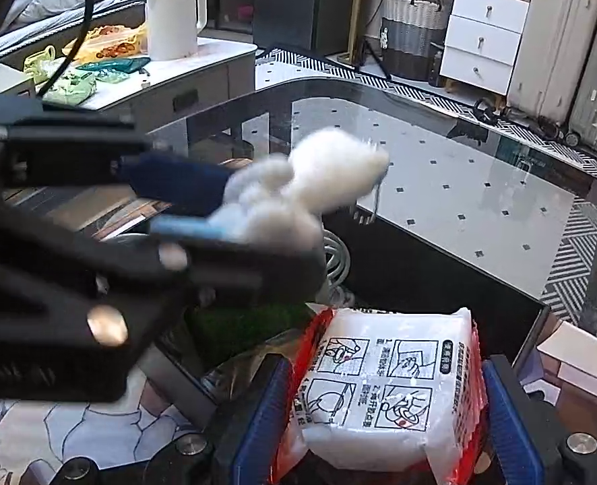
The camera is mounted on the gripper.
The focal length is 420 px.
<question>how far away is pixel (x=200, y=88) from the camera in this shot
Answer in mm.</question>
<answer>988 mm</answer>
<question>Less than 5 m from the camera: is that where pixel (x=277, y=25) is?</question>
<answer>Yes</answer>
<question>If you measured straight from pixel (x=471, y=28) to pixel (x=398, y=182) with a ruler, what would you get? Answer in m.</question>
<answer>1.64 m</answer>
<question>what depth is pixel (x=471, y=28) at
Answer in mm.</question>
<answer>1585 mm</answer>
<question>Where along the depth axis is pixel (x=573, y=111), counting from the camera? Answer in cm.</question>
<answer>145 cm</answer>
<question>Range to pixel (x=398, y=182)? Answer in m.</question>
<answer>0.40 m</answer>
